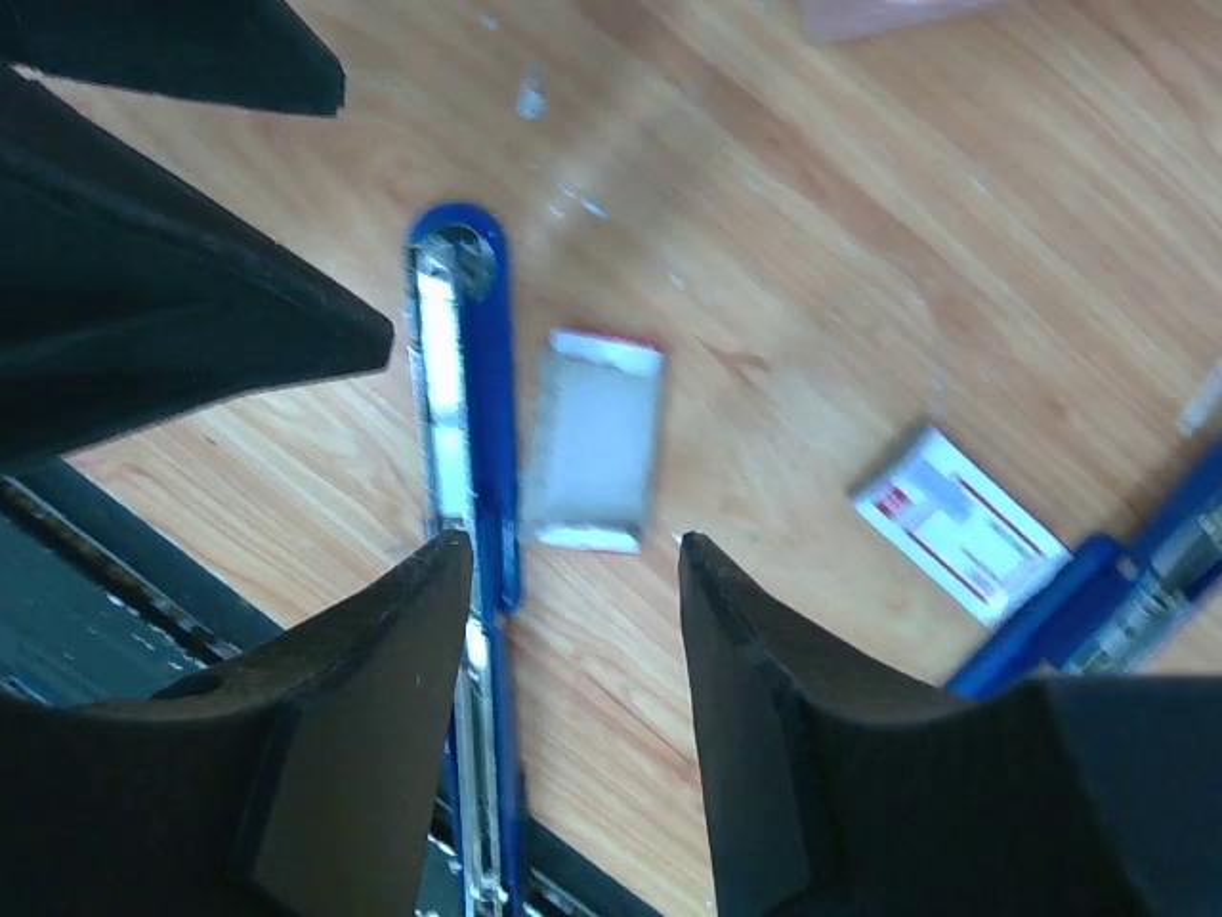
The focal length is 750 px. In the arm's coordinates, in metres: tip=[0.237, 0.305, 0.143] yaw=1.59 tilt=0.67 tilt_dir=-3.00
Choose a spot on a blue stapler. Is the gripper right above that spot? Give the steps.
Blue stapler: at (1117, 600)
Where the gripper would land: (621, 436)
Error right in the picture ≈ 0.168 m
Error up in the picture ≈ -0.048 m
Picture right, in the arm's axes = (cos(yaw), sin(yaw)) = (cos(1.59), sin(1.59)) = (-0.019, 1.000)
Picture up, in the arm's axes = (-sin(yaw), cos(yaw)) = (-1.000, -0.019)
Move = error right × picture right + error up × picture up = 0.168 × (-0.019, 1.000) + (-0.048) × (-1.000, -0.019) = (0.045, 0.169) m
Target = tip + move = (0.237, 0.305) + (0.045, 0.169) = (0.282, 0.474) m
Length of the move = √(0.045² + 0.169²) = 0.175 m
Lined up (within 0.02 m)? 0.175 ≥ 0.02, so no
